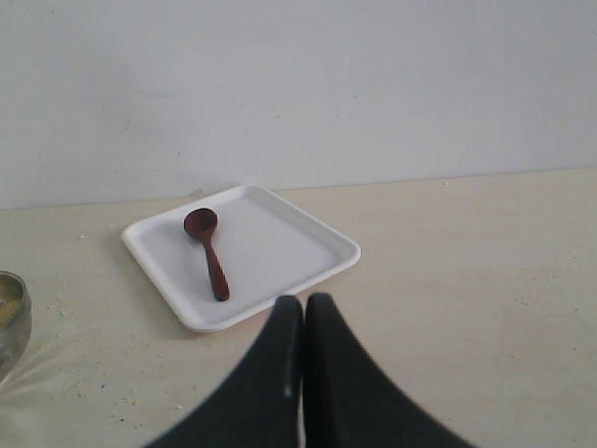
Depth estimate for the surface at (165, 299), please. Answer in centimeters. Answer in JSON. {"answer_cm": 50.1}
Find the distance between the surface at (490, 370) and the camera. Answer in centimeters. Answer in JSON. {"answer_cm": 38.2}
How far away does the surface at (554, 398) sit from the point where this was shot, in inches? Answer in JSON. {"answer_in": 14.0}
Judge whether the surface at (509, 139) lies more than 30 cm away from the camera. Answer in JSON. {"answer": true}
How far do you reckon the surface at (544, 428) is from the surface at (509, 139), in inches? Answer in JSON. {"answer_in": 16.3}
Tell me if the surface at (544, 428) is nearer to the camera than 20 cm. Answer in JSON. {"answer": false}
